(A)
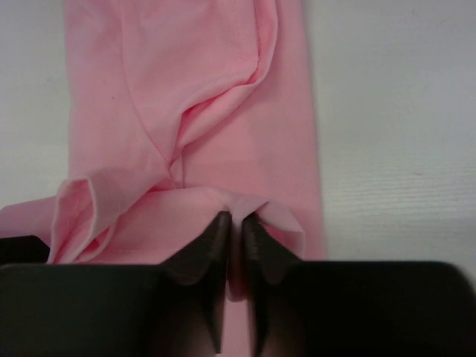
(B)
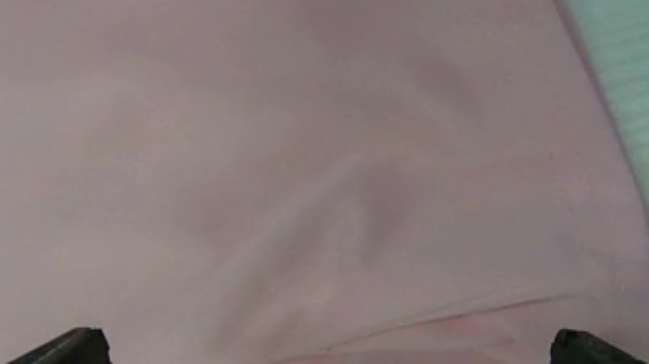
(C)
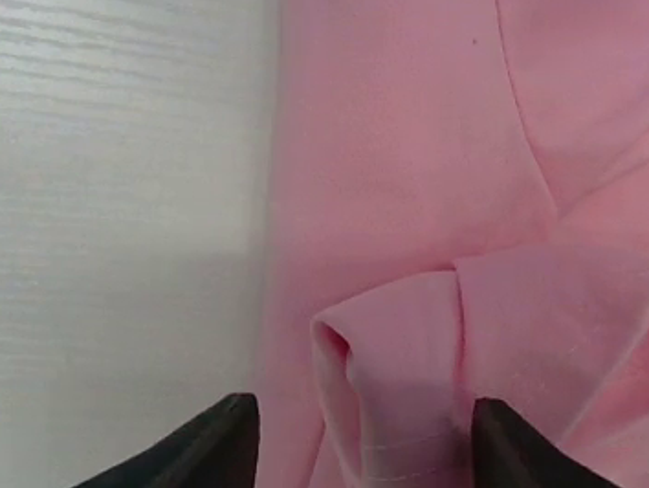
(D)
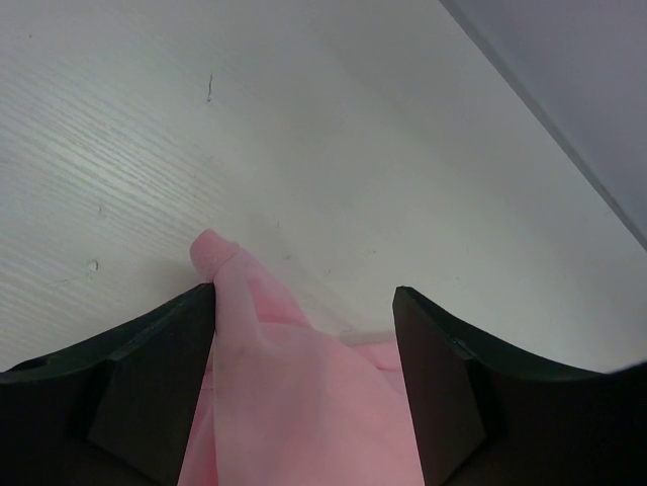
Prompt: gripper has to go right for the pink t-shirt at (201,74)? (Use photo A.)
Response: Nope.

